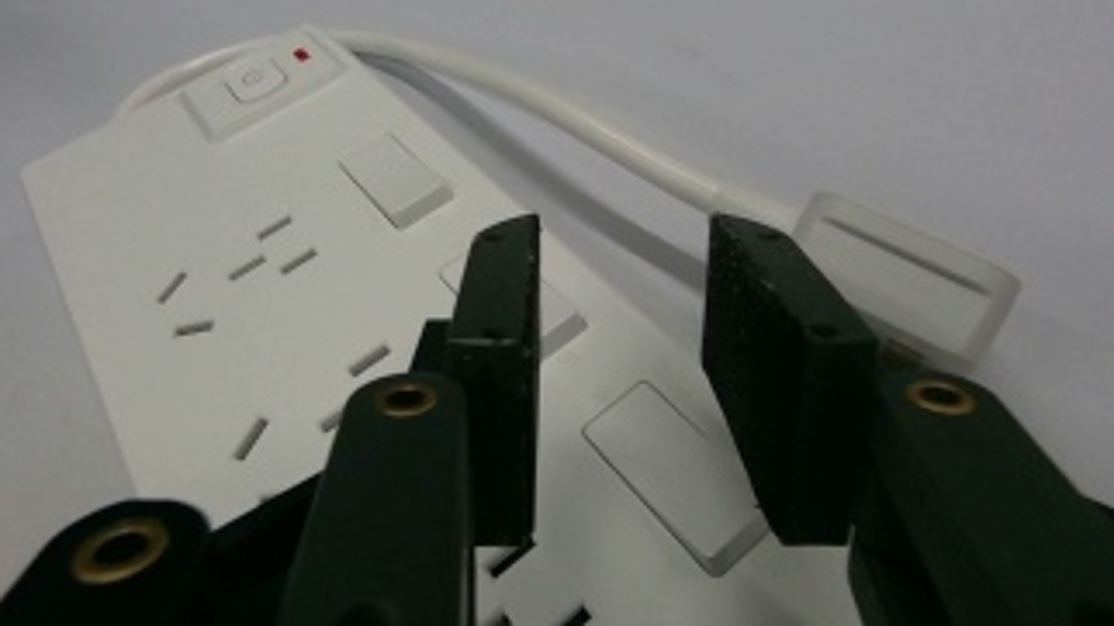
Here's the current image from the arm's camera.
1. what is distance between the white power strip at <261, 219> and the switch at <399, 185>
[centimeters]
about 3.0 centimeters
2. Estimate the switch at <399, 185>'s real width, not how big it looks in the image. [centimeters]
about 1.3 centimeters
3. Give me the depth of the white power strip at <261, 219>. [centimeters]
about 15.9 centimeters
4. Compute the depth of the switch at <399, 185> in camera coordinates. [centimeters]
about 15.9 centimeters
